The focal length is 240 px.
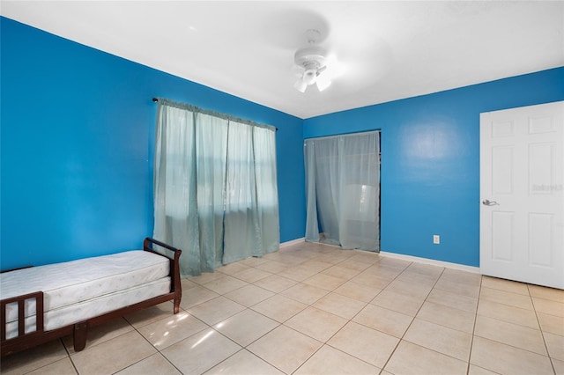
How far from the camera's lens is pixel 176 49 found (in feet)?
8.12

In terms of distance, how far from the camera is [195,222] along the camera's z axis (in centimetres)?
315

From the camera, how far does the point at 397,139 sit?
399cm

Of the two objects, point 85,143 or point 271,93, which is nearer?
point 85,143

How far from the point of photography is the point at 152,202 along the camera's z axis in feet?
9.32

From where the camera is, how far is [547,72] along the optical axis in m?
2.88

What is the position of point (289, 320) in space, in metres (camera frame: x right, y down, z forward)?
(0.07, 1.18, 2.17)

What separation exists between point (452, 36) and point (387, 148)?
6.58ft

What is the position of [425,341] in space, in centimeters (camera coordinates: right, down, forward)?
(109, 118, 186)

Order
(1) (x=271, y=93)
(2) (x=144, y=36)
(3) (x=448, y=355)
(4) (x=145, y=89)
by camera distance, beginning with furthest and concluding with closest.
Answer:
1. (1) (x=271, y=93)
2. (4) (x=145, y=89)
3. (2) (x=144, y=36)
4. (3) (x=448, y=355)

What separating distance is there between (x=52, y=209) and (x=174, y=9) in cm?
204

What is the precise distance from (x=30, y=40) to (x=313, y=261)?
157 inches

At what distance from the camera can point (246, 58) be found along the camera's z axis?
2.63m

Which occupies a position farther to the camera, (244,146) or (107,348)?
(244,146)

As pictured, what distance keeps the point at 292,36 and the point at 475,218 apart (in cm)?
331

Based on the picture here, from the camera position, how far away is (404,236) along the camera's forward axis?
392 cm

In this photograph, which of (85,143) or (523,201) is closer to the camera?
(85,143)

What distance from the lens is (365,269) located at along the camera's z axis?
3.44 meters

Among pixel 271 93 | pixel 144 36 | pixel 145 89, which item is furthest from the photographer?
pixel 271 93

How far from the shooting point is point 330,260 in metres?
3.88

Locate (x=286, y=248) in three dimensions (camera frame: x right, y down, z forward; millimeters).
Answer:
(91, 1151, 4586)

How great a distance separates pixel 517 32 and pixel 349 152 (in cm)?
261

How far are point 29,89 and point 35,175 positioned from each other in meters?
0.74
